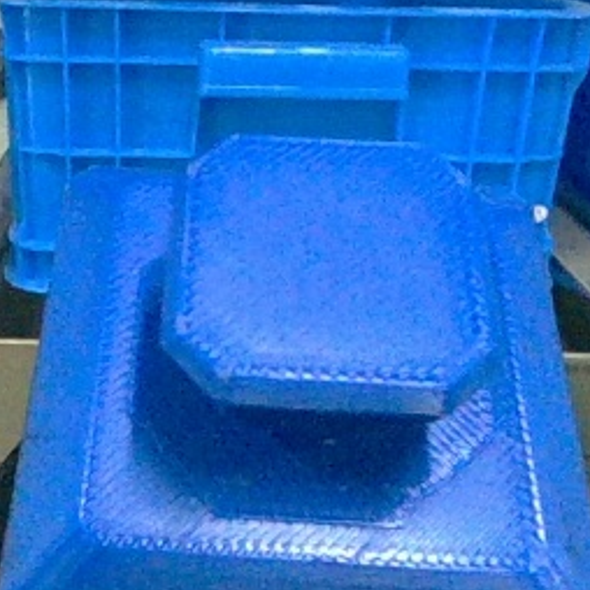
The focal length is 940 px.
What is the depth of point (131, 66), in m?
0.479
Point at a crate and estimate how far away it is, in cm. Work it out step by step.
Position in the image: (159, 54)
Edges: (12, 123), (585, 63)
Span in the image = sqrt((585 - 12)^2 + (123 - 63)^2) = 576 px
Real span ≈ 30.4 cm
Distance from the camera = focal length * real span / span in the image = 940 * 30.4 / 576 = 49.6 cm
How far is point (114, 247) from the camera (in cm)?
7.6
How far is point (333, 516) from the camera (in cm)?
6.3
